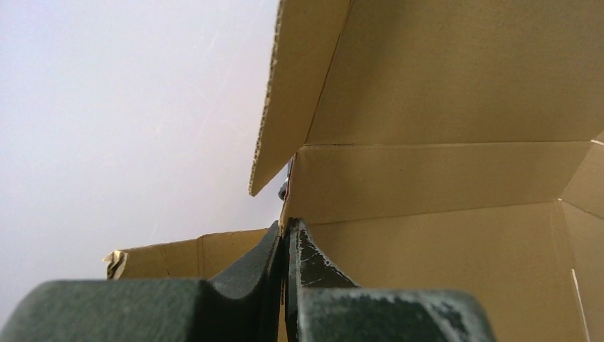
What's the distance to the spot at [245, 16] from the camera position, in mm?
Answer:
It's roughly 544 mm from the lens.
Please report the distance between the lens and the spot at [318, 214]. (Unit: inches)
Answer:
That's 7.5 in.
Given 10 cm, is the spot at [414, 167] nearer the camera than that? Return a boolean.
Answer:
false
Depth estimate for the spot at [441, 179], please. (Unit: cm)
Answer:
Looks like 20.7 cm.
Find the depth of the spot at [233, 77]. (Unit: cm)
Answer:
About 56.2 cm.
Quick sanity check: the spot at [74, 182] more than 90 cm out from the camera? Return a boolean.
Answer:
false
